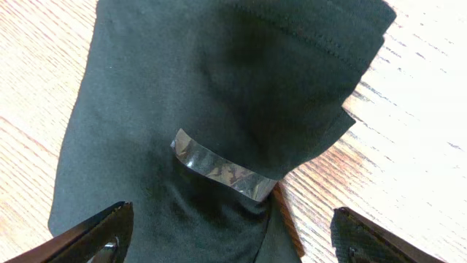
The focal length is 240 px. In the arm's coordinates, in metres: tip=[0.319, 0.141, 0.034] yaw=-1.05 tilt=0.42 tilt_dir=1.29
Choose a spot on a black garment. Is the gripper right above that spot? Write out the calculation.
Black garment: at (237, 71)
Spot straight below the gripper: (242, 201)
Gap right in the picture ≈ -0.005 m
Gap up in the picture ≈ 0.058 m
Picture right, in the arm's axes = (cos(yaw), sin(yaw)) = (cos(-1.05), sin(-1.05)) = (0.498, -0.867)
Picture up, in the arm's axes = (-sin(yaw), cos(yaw)) = (0.867, 0.498)
Move = gap right × picture right + gap up × picture up = -0.005 × (0.498, -0.867) + 0.058 × (0.867, 0.498) = (0.048, 0.033) m
Target = tip + move = (0.319, 0.141) + (0.048, 0.033) = (0.367, 0.174) m
Length of the move = √(0.048² + 0.033²) = 0.058 m
Lined up (within 0.02 m)? 0.058 ≥ 0.02, so no
